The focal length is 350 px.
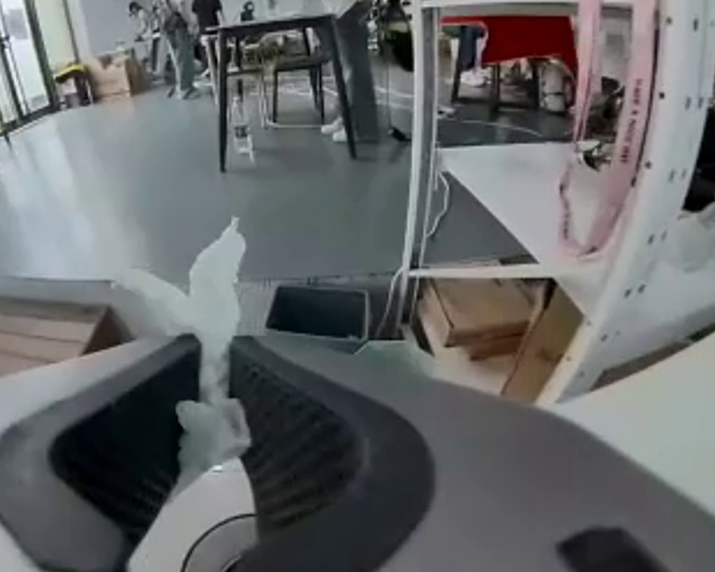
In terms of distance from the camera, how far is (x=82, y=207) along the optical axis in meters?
1.270

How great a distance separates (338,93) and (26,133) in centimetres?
364.7

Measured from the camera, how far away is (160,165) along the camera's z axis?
1666 mm

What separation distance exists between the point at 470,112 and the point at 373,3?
112.6 centimetres

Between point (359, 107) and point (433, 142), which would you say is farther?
point (359, 107)

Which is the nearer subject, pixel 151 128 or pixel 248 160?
pixel 248 160

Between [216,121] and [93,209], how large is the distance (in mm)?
1447

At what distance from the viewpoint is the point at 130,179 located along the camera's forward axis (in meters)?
1.523

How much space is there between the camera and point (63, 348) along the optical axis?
2.740 ft

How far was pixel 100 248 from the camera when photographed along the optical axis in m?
1.059

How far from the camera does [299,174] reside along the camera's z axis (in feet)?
5.250

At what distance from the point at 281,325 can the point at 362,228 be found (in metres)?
0.450

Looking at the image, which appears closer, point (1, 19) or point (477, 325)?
point (477, 325)

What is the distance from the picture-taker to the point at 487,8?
0.627 m

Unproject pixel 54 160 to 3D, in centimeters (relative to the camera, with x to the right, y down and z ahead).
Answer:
(-211.7, -78.0, 173.7)

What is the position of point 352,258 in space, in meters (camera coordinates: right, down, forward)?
(-0.013, -0.084, 1.135)

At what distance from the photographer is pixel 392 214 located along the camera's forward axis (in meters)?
1.346
